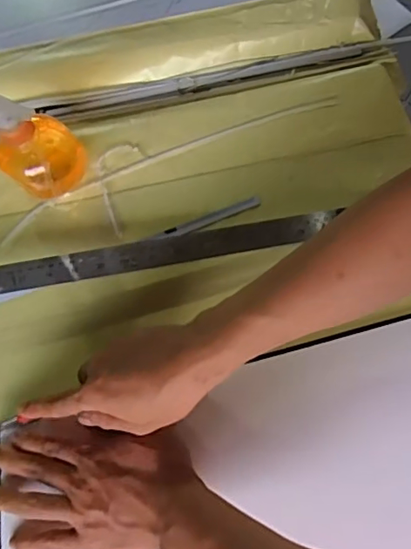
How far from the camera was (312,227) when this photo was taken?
50.6 centimetres

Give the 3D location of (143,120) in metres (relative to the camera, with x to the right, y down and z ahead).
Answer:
(-0.073, -0.189, 0.602)

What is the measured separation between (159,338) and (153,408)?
0.167 feet

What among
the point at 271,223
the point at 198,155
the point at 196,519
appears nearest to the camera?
the point at 196,519

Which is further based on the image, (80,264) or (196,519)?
(80,264)

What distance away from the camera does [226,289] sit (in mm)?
525

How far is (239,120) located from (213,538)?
401mm

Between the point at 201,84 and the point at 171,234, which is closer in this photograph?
the point at 171,234

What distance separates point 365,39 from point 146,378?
0.502m

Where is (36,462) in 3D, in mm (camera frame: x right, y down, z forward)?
(-137, 149, 487)

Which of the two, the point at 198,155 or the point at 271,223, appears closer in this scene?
the point at 271,223

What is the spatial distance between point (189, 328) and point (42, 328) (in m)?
0.185

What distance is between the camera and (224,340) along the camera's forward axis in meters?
0.399

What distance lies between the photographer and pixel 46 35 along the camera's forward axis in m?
0.652

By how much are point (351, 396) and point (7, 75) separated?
1.808 ft

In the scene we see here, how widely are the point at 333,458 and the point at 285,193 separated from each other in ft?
0.833

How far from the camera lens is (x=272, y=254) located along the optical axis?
0.513m

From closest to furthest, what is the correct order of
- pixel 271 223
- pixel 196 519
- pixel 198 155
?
1. pixel 196 519
2. pixel 271 223
3. pixel 198 155

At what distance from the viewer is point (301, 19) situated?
23.66 inches

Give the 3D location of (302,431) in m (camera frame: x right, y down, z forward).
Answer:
(0.090, 0.134, 0.477)

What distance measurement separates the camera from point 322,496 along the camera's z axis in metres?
0.458

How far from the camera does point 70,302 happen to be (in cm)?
54.8

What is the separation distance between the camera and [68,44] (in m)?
0.650
